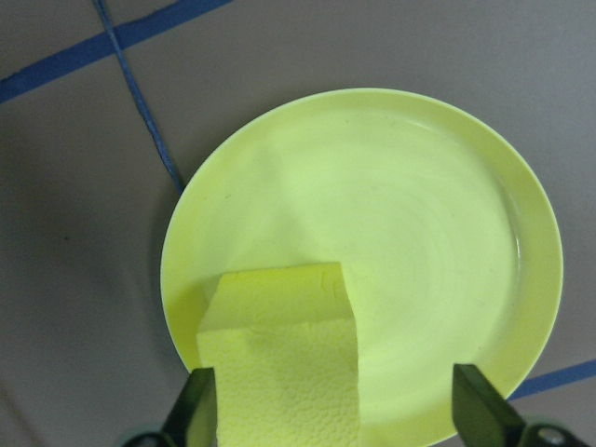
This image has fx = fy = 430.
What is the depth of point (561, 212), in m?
0.227
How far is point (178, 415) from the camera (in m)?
0.118
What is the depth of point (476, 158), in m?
0.214
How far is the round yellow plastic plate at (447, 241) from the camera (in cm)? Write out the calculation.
Actual size ~ 20.4 cm
Edge pixels: (192, 180), (547, 337)
Apparent size = sqrt((547 - 192)**2 + (337 - 180)**2) = 388 px
Distance = focal length * actual size / apparent size = 430 * 20.4 / 388 = 22.6 cm
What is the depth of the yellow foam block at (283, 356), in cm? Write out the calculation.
Actual size ~ 6.5 cm
Edge pixels: (200, 359), (356, 354)
Apparent size = sqrt((356 - 200)**2 + (359 - 354)**2) = 156 px
Distance = focal length * actual size / apparent size = 430 * 6.5 / 156 = 17.9 cm
